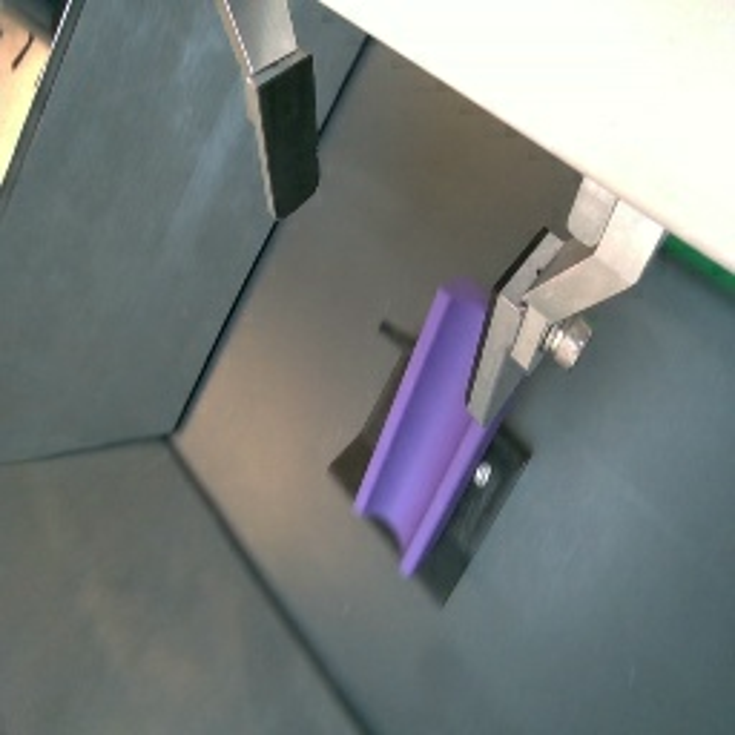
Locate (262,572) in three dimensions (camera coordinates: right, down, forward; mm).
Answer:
(-93, 148, 430)

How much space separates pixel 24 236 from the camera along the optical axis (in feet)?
1.32

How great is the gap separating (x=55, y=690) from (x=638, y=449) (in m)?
0.47

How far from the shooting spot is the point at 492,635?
345 mm

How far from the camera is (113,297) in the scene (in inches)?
16.99

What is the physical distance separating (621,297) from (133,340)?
43.5cm

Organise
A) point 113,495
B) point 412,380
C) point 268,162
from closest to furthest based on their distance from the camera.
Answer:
1. point 268,162
2. point 412,380
3. point 113,495

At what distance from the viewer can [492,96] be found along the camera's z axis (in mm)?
84

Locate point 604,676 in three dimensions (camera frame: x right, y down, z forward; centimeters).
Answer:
(17.3, 16.4, 31.4)

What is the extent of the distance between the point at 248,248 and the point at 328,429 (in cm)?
15.8

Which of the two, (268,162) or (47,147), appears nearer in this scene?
(268,162)

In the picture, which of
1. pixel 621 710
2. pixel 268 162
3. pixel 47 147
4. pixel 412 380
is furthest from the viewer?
pixel 47 147

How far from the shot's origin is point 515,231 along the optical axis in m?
0.36

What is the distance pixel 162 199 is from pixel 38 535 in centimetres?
26.6

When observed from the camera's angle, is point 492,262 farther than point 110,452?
No

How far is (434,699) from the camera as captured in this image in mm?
359

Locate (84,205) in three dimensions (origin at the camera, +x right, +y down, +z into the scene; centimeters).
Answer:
(-25.1, -11.1, 40.6)

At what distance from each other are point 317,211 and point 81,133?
212 mm

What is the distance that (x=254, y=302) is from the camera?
45.4 centimetres

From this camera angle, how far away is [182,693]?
1.214 feet

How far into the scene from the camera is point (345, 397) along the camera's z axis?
407 millimetres

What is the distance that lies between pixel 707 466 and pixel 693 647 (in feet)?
0.30

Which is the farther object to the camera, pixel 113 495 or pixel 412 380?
pixel 113 495
